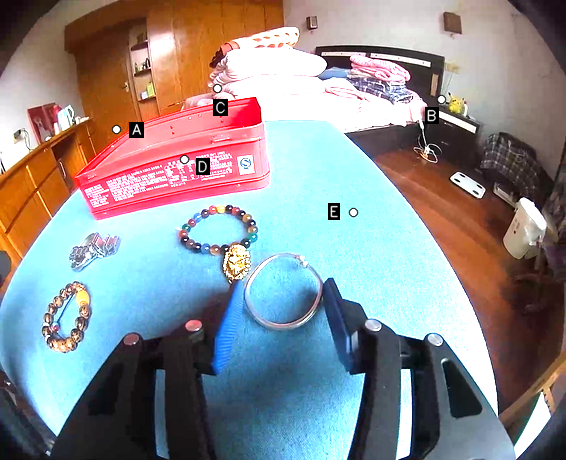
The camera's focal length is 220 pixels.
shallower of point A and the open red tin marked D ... the open red tin marked D
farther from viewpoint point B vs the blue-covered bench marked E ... point B
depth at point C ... 1.11 m
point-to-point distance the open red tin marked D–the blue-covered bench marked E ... 0.17 m
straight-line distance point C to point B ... 2.07 m
